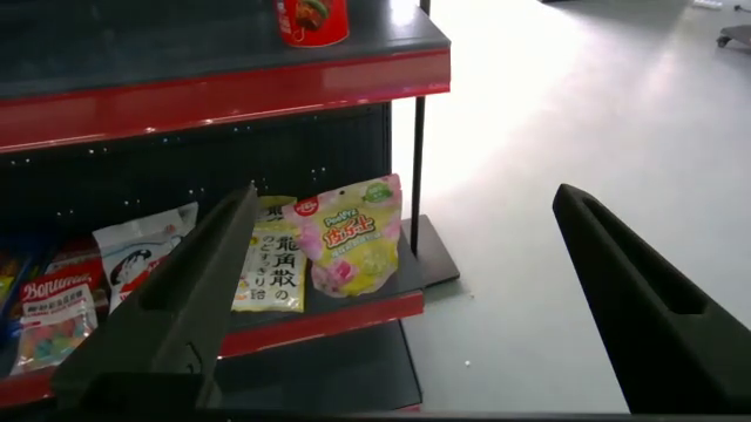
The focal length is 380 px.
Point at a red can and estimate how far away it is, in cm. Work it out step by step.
Pixel: (313, 22)
Edge pixels: (279, 23), (347, 23)
Size in pixels = 347 - 279 = 68 px
True size ≈ 6.1 cm
Depth = focal length × true size / size in pixels = 380 × 6.1 / 68 = 34.1 cm
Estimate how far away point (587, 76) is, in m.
2.34
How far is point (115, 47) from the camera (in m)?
0.37
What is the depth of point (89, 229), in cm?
77.5
